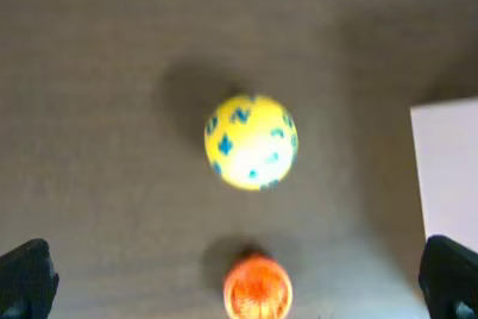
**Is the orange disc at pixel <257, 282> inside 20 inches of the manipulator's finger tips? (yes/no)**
yes

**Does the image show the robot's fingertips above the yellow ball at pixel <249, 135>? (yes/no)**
no

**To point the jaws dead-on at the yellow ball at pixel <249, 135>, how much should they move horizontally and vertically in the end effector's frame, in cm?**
right: 0.5 centimetres, then down: 4.6 centimetres

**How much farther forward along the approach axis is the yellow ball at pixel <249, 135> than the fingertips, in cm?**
approximately 15.2 centimetres

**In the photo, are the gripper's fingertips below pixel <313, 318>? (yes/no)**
no

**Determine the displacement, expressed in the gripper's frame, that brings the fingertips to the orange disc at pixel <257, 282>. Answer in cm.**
right: 1.2 centimetres, then down: 16.1 centimetres, then forward: 13.4 centimetres

